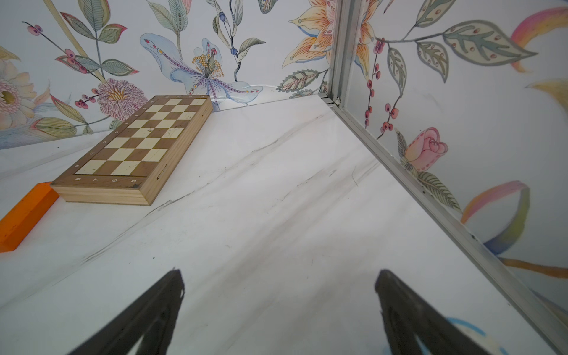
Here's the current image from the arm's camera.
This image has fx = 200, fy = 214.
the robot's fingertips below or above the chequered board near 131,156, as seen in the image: below
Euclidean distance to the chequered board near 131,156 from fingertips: 27 centimeters
